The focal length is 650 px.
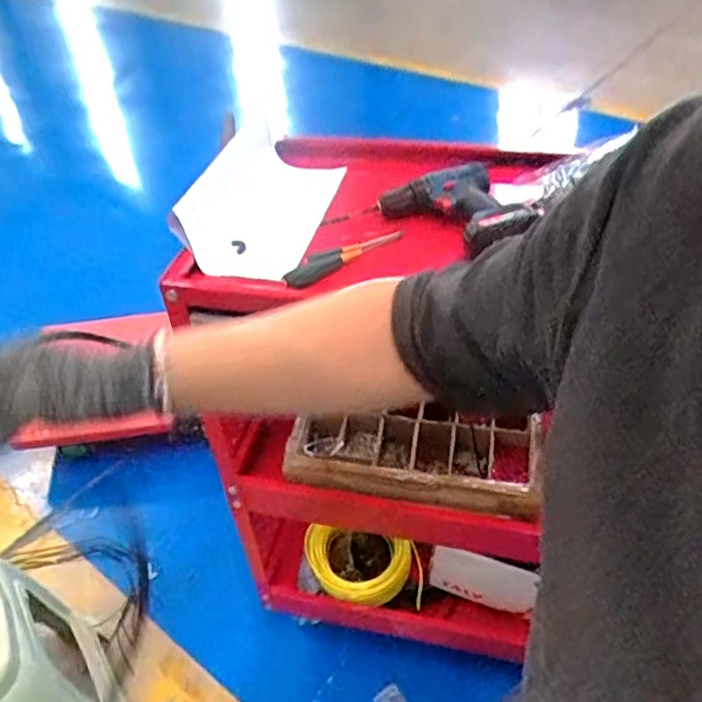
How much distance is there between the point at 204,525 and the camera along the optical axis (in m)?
1.673

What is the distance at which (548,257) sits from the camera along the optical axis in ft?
0.955

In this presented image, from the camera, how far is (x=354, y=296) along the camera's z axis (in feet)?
1.412

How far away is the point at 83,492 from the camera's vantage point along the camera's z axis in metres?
1.817

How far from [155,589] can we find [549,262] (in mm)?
1522

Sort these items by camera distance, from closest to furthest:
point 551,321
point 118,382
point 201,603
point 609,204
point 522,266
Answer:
point 609,204 < point 551,321 < point 522,266 < point 118,382 < point 201,603

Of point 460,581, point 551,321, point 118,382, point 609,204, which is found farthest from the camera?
point 460,581

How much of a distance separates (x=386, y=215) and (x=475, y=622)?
853mm

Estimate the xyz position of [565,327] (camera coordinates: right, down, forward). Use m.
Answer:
(0.089, -0.010, 0.270)

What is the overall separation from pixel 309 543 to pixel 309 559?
0.032 metres

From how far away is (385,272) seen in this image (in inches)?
35.78

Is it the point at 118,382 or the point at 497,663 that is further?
the point at 497,663

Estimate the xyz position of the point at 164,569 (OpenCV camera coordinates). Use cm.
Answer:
(-45.9, 53.9, 160.0)

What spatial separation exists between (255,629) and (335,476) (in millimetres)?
638

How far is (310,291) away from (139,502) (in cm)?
119.3

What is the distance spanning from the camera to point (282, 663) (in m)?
1.415

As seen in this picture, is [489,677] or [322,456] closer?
[322,456]

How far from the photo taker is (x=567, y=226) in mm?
279

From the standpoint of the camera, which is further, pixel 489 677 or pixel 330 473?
pixel 489 677

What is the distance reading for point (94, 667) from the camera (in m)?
1.283

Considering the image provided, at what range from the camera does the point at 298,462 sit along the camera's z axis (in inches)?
41.48

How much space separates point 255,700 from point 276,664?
0.080 metres

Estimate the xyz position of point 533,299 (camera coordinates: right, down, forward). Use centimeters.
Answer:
(8.4, -2.4, 30.0)
